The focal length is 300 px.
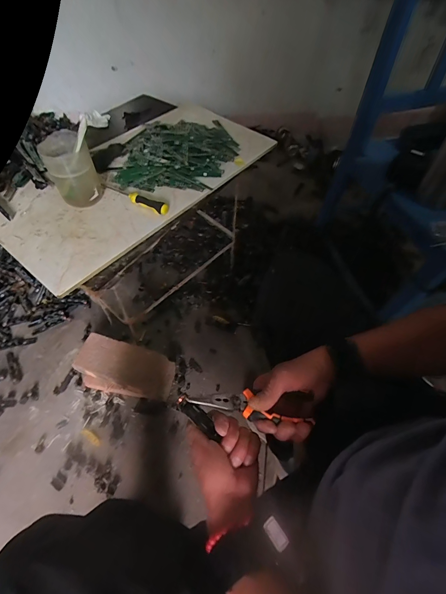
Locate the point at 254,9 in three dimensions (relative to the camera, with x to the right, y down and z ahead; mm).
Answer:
(96, -888, 915)

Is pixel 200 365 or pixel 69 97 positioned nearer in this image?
pixel 200 365

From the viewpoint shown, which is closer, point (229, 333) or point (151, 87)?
point (229, 333)

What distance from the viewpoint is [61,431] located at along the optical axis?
0.73 metres

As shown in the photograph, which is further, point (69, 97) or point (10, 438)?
point (69, 97)

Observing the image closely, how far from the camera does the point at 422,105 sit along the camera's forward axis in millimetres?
623

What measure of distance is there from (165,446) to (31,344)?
48.2 cm

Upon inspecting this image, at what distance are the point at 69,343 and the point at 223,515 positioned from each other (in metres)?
0.73

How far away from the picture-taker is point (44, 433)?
729 mm

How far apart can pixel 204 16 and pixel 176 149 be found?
2.559 feet

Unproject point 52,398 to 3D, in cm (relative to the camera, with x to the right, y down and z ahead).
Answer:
(-43.2, 25.9, 77.2)

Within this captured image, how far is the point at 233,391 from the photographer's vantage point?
826mm

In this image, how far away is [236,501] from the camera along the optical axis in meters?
0.31

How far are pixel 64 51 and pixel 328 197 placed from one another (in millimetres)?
1146

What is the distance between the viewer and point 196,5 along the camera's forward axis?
99.2cm

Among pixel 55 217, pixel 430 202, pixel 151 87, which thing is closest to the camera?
pixel 55 217

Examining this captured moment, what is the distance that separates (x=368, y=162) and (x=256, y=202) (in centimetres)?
53.2

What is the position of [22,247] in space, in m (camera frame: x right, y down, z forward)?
(-0.332, -0.083, 0.502)

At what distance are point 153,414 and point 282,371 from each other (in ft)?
1.67

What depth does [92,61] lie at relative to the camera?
117.0 centimetres

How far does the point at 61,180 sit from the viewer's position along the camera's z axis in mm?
521

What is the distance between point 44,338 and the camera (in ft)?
2.89

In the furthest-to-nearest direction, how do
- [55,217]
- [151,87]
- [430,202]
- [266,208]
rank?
[151,87] → [266,208] → [430,202] → [55,217]
